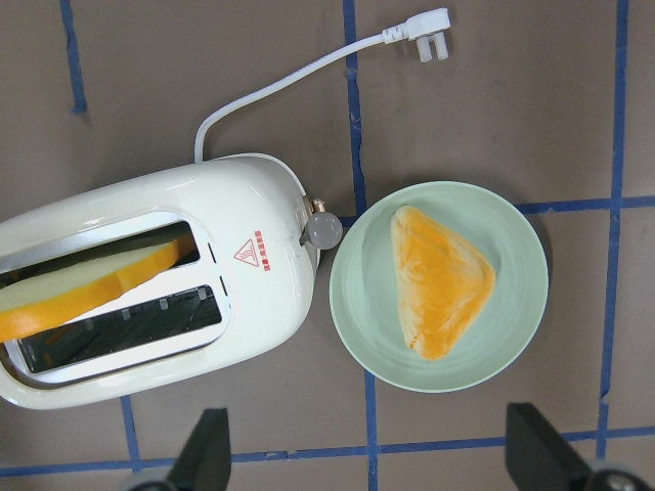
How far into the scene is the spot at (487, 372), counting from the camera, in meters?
About 0.444 meters.
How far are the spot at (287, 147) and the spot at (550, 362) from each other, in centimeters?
About 32.7 centimeters.
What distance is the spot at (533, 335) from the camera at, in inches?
About 17.0 inches.
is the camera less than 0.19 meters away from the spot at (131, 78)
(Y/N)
N.
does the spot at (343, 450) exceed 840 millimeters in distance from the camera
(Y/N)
N.
